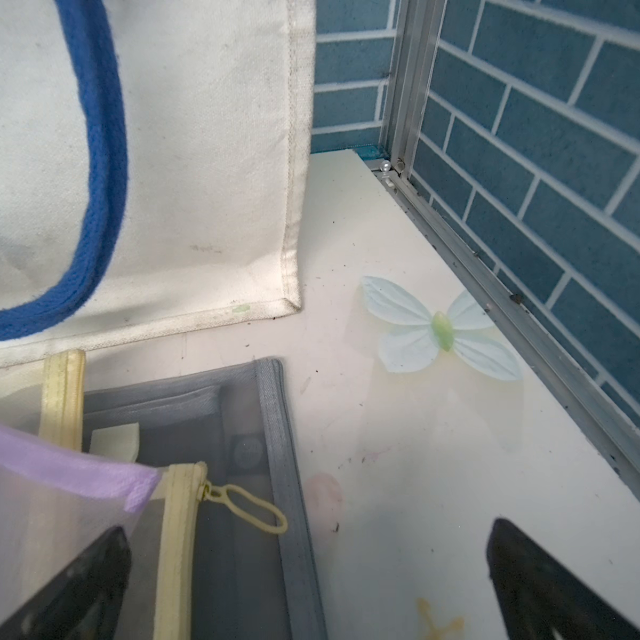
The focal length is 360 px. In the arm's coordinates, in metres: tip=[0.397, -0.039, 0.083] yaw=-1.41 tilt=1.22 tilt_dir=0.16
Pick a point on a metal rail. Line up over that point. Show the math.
Metal rail: pixel (559, 388)
Where the gripper would land: (300, 591)
Gap right in the picture ≈ 0.166 m
Gap up in the picture ≈ 0.106 m
Picture right, in the arm's axes = (cos(yaw), sin(yaw)) = (cos(-1.41), sin(-1.41)) = (0.160, -0.987)
Picture up, in the arm's axes = (-sin(yaw), cos(yaw)) = (0.987, 0.160)
Move = gap right * picture right + gap up * picture up = 0.166 * (0.160, -0.987) + 0.106 * (0.987, 0.160) = (0.131, -0.147) m
New position = tip + move = (0.397, -0.039) + (0.131, -0.147) = (0.528, -0.186) m
Distance to move = sqrt(0.131^2 + (-0.147)^2) = 0.197 m
Lined up before moving (within 0.02 m)? 0.197 >= 0.02, so no
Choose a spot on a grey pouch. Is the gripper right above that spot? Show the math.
Grey pouch: pixel (252, 444)
Where the gripper would land: (300, 591)
Gap right in the picture ≈ -0.026 m
Gap up in the picture ≈ 0.060 m
Picture right, in the arm's axes = (cos(yaw), sin(yaw)) = (cos(-1.41), sin(-1.41)) = (0.160, -0.987)
Picture up, in the arm's axes = (-sin(yaw), cos(yaw)) = (0.987, 0.160)
Move = gap right * picture right + gap up * picture up = -0.026 * (0.160, -0.987) + 0.060 * (0.987, 0.160) = (0.055, 0.035) m
New position = tip + move = (0.397, -0.039) + (0.055, 0.035) = (0.452, -0.004) m
Distance to move = sqrt(0.055^2 + 0.035^2) = 0.065 m
Lined up (within 0.02 m)? 0.065 >= 0.02, so no
